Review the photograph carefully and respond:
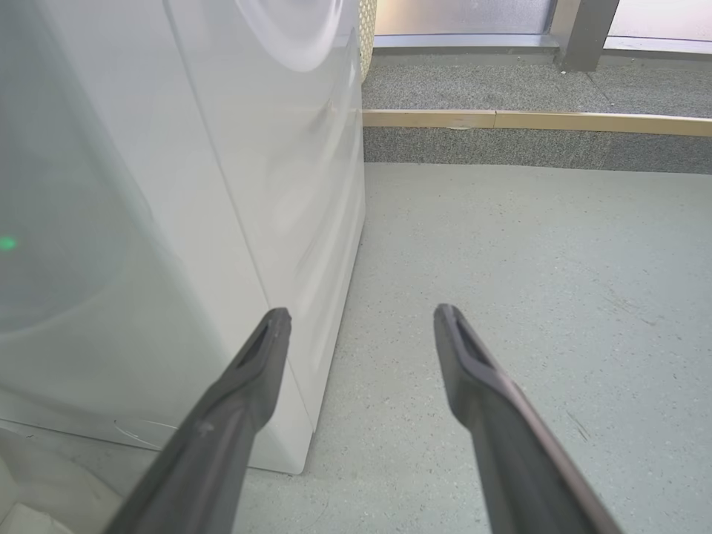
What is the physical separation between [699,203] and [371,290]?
0.674 meters

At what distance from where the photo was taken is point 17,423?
1.298 feet

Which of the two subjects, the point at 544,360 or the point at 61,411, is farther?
the point at 544,360

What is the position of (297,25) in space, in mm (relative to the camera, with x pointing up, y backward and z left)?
(165, -247, 40)

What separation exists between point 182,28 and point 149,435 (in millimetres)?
334

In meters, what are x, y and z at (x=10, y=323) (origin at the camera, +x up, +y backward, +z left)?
(-0.031, -0.194, 0.188)

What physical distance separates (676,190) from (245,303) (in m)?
0.889

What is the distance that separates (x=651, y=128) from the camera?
2.261 feet

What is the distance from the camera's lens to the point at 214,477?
6.2 centimetres

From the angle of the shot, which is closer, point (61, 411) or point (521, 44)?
point (61, 411)

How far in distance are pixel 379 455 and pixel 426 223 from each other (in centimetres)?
41.3

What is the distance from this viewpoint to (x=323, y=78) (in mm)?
322

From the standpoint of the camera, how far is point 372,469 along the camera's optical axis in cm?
39.3

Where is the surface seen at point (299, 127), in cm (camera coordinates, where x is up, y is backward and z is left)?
(10.4, -27.0, 4.2)

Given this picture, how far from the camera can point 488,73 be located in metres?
0.840

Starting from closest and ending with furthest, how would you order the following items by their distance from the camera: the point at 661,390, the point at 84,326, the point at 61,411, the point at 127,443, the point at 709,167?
the point at 84,326 → the point at 61,411 → the point at 127,443 → the point at 661,390 → the point at 709,167

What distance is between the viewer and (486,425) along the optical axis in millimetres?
73

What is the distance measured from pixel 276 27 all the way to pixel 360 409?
0.391m

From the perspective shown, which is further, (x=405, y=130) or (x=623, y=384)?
(x=405, y=130)

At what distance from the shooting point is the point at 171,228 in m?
0.136

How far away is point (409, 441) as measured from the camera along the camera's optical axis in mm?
413

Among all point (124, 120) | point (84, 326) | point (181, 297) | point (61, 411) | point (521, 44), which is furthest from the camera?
point (521, 44)

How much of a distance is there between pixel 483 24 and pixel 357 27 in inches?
24.98
